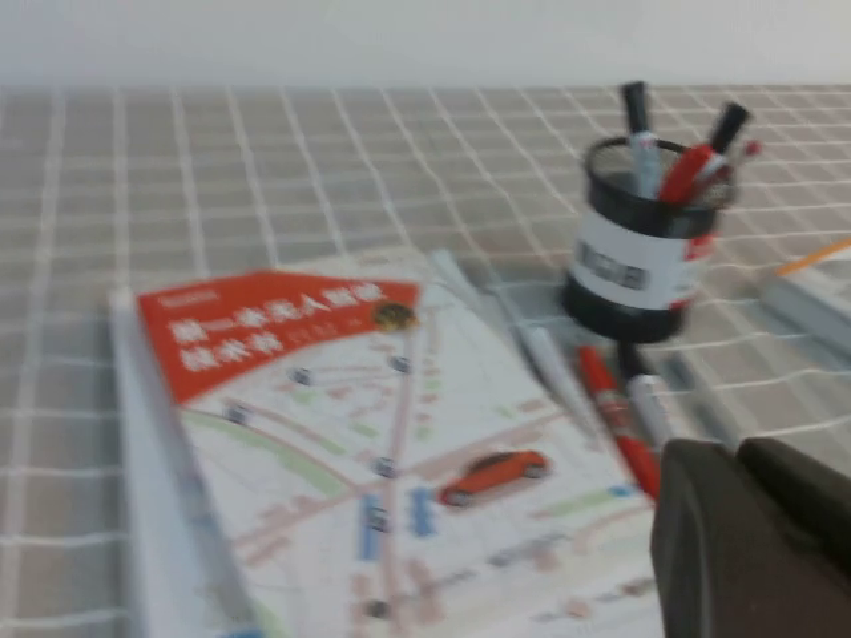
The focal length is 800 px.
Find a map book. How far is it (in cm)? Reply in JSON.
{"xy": [382, 481], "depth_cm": 35.6}
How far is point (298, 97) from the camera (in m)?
0.753
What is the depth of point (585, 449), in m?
0.378
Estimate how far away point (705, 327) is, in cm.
52.2
